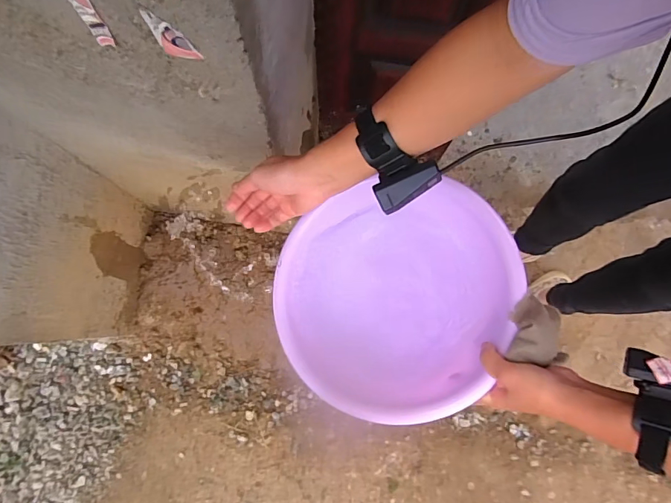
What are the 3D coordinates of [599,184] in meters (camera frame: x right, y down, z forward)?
(0.425, -0.108, 0.665)

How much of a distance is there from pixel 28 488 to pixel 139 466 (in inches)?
12.34

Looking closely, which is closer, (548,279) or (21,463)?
(548,279)

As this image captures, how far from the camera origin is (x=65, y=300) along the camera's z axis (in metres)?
0.850

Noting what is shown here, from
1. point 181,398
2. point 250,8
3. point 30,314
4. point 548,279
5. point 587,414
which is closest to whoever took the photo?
point 250,8

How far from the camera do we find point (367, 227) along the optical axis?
2.141ft

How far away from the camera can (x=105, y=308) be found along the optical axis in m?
1.016

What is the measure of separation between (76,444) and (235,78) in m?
1.240

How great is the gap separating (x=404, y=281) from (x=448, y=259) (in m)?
0.077

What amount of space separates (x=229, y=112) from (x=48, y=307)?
1.935 feet

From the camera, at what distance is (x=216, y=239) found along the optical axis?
117.1 centimetres

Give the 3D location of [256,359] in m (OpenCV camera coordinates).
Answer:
(-0.225, 0.302, 1.215)

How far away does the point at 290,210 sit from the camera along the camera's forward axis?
0.526 metres

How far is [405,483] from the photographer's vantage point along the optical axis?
122.2 centimetres

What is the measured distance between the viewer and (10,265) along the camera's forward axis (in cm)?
69.0

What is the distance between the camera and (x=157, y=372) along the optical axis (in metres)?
1.225

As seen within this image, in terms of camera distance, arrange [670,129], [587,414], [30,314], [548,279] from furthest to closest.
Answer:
1. [548,279]
2. [30,314]
3. [670,129]
4. [587,414]

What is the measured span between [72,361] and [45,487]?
1.137 ft

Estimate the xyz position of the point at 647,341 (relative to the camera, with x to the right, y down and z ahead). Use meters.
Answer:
(0.871, 0.249, 1.181)

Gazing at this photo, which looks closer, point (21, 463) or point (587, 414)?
point (587, 414)

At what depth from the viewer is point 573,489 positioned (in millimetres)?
1207

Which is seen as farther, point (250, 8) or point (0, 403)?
point (0, 403)

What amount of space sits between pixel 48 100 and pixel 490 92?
0.553 metres
